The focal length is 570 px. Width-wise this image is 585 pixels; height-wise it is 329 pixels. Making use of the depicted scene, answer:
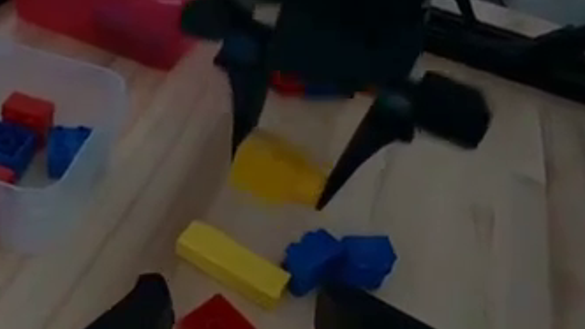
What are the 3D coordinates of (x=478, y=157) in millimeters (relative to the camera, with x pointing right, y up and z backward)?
(159, 5, -533)

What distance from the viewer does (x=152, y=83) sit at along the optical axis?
19.36 inches

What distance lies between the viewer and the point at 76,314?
1.021 feet

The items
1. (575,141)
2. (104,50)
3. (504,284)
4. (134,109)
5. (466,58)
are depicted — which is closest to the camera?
(504,284)

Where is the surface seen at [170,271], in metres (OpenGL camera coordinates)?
(-0.078, -0.068, -0.352)

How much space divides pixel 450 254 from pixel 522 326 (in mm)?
66

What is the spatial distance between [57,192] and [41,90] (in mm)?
120

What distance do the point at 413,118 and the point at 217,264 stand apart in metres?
0.143

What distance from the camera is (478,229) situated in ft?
1.512

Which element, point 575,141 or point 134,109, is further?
point 575,141

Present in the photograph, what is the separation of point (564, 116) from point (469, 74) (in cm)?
10.0

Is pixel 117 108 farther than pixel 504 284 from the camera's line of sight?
No

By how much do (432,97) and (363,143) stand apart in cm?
4.5

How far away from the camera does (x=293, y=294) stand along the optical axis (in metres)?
0.367

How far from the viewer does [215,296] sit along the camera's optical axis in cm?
32.1

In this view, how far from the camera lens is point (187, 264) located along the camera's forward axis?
35.9 cm

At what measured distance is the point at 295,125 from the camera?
49.9 cm

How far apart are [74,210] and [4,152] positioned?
0.062m

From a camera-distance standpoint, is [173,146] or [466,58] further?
[466,58]

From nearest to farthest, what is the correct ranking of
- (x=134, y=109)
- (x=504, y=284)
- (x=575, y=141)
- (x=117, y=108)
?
(x=117, y=108)
(x=504, y=284)
(x=134, y=109)
(x=575, y=141)

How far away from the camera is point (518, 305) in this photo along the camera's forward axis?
16.29 inches

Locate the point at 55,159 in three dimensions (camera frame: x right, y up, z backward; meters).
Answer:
(-0.162, 0.004, -0.371)

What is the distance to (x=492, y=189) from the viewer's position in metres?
0.503
